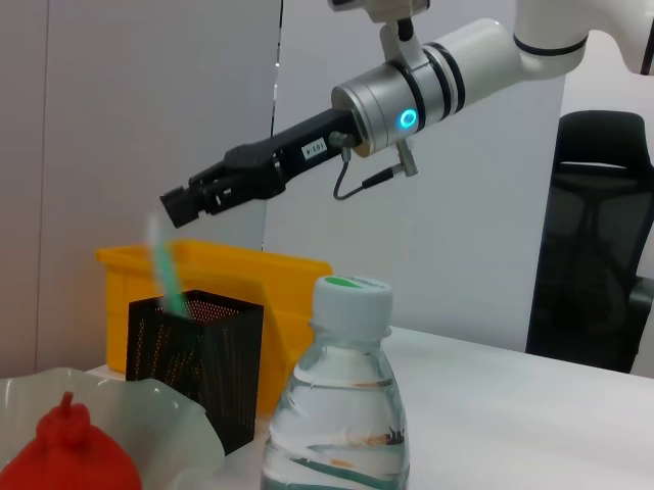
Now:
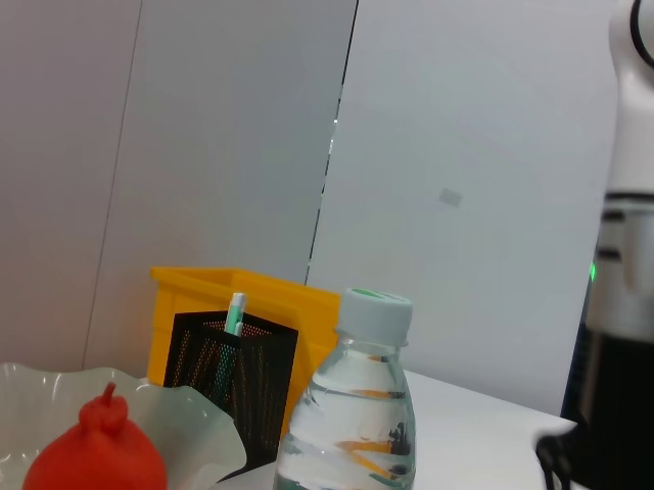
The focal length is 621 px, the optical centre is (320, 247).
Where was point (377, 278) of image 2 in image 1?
[335, 231]
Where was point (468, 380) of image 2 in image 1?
[435, 324]
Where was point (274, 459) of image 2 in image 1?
[252, 441]
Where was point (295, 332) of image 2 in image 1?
[261, 307]
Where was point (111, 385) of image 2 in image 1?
[68, 394]
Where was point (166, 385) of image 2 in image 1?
[128, 374]
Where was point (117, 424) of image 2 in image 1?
[79, 436]
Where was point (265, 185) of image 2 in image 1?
[208, 147]
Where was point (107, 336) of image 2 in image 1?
[59, 327]
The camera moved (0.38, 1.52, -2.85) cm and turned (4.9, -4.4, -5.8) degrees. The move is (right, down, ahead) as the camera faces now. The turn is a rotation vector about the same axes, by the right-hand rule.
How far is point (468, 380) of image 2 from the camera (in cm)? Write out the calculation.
Same point in image 1: (435, 324)
Lens distortion: small
With the camera's turn undone = (435, 324) rotated by (-4.9, 4.4, 5.8) degrees = (476, 395)
Disparity in y = 395 - 380 = 15 px
Pixels from centre = 395 - 247 = 148 px
Depth = (focal length × move down - pixels from centre × move ahead) / disparity = (621 × 1.52 - 148 × (-2.85)) / 15 = (943.92 - (-421.8)) / 15 = 1365.72 / 15 = 91.0 cm
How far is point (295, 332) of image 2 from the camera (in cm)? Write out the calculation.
Same point in image 1: (261, 307)
Lens distortion: small
With the camera's turn undone = (261, 307) rotated by (-4.9, 4.4, 5.8) degrees = (300, 357)
Disparity in y = 357 - 332 = 25 px
Pixels from centre = 357 - 247 = 110 px
Depth = (focal length × move down - pixels from centre × move ahead) / disparity = (621 × 1.52 - 110 × (-2.85)) / 25 = (943.92 - (-313.5)) / 25 = 1257.42 / 25 = 50.3 cm
